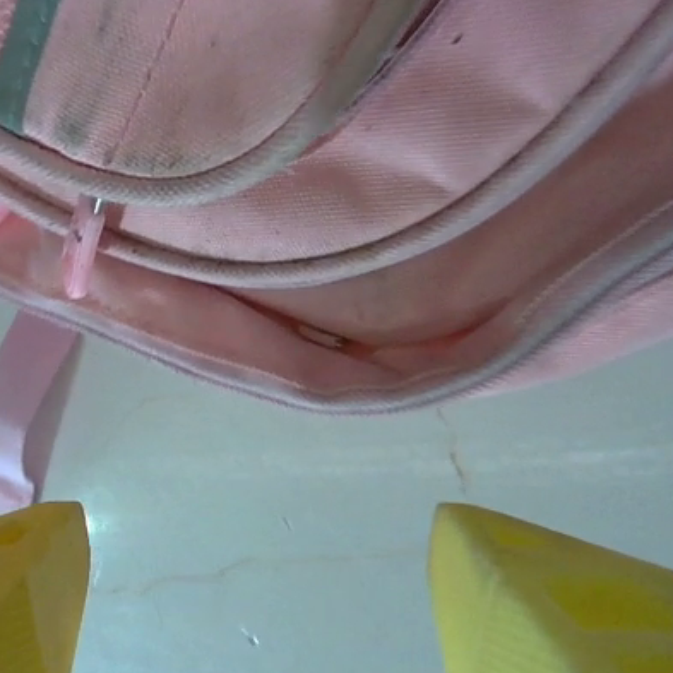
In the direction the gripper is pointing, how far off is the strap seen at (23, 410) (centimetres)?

13.3 centimetres.

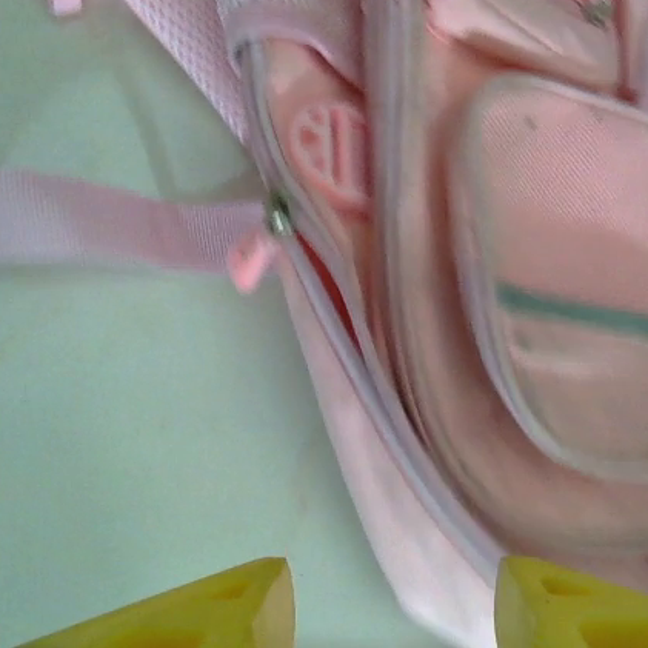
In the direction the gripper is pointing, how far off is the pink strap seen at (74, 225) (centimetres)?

11.8 centimetres.

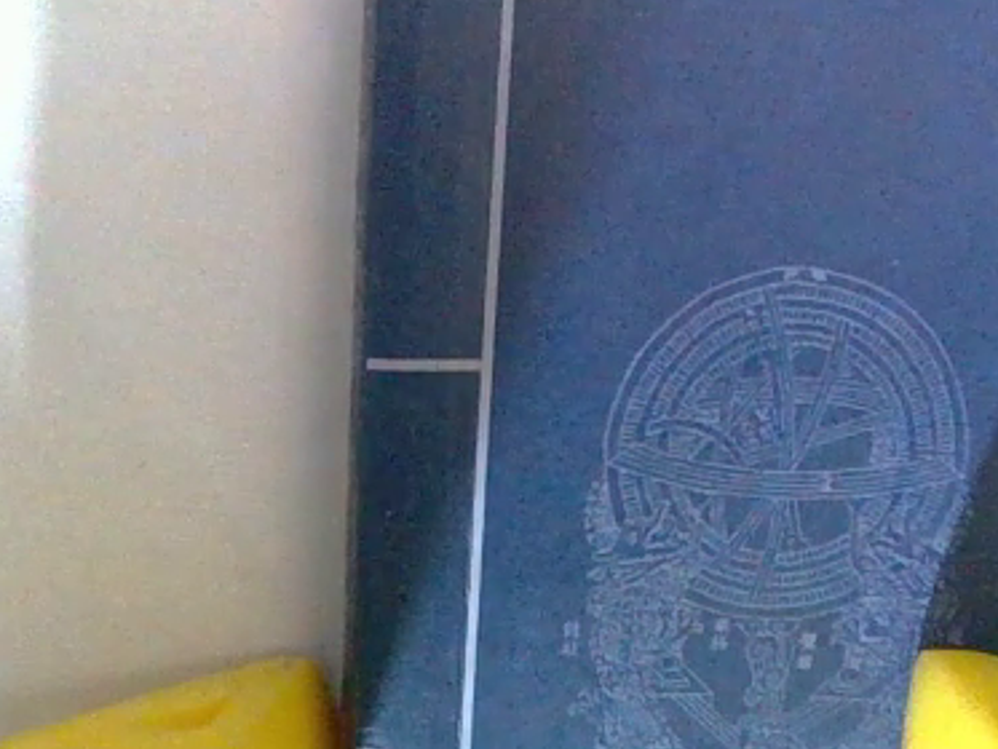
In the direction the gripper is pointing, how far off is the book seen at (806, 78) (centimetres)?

1.3 centimetres.

